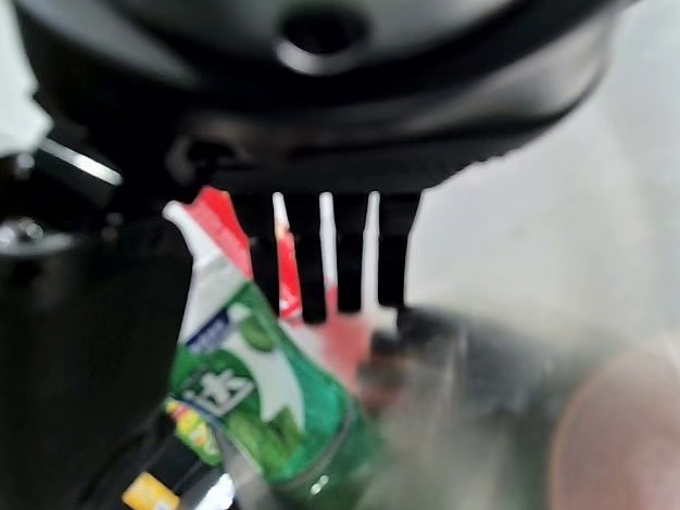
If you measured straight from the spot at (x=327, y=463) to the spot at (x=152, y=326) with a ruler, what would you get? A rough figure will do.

3 inches

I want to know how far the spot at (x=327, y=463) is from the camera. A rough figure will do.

4 inches

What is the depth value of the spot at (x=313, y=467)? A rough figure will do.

4 inches

